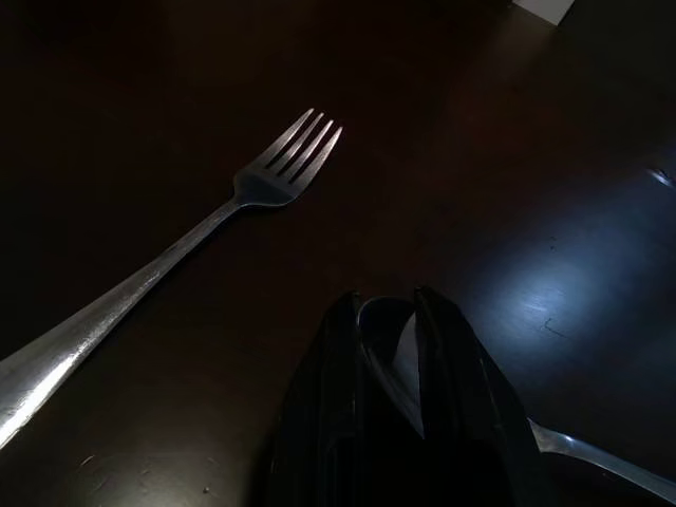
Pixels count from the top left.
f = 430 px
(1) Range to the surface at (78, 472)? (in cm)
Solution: 9.0 cm
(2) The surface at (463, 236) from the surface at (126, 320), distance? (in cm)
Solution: 12.7 cm
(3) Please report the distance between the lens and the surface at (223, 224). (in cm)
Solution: 14.0 cm
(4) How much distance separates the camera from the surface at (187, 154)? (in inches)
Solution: 6.1 in
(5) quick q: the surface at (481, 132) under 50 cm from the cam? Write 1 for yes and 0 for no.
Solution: 1
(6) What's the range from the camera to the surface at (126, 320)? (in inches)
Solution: 4.4 in
